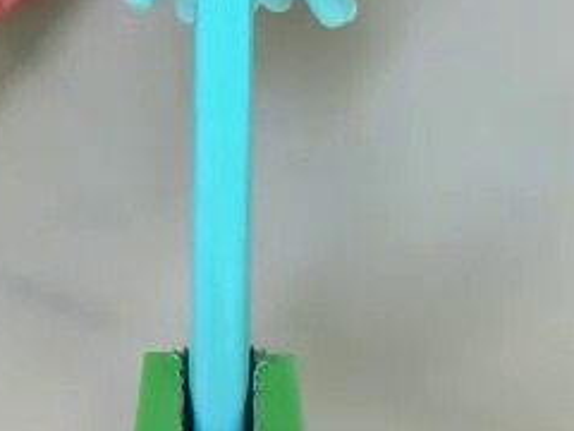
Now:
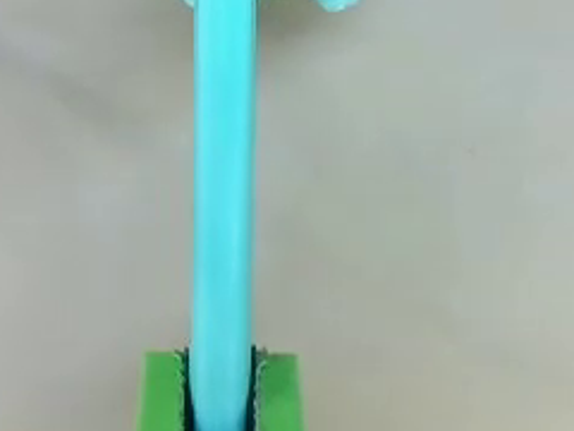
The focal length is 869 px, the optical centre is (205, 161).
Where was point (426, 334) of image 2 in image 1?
[417, 418]
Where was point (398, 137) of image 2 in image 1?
[337, 254]
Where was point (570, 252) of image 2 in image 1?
[528, 307]
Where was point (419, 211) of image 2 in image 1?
[376, 314]
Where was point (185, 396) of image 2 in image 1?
on the gripper
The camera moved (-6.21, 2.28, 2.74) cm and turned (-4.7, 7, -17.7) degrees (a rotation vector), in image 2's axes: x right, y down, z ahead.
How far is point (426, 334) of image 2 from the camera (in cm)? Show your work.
Same point in image 1: (417, 418)
Lens distortion: too large to triangulate
Estimated depth ~ 27.9 cm
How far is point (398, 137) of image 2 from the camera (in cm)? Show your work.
Same point in image 1: (337, 254)
Lens distortion: small
Corrected for the turn = (337, 254) rotated by (4.7, -7, 17.7) degrees = (208, 202)
Shift in x = 208 - 398 = -190 px
Pixels from centre = 208 - 205 = 3 px
Depth = (focal length * move right - pixels from centre * move ahead) / shift = (869 * (-6.21) - 3 * 2.74) / (-190) = (-5396.49 - 8.22) / (-190) = -5404.71 / (-190) = 28.4 cm
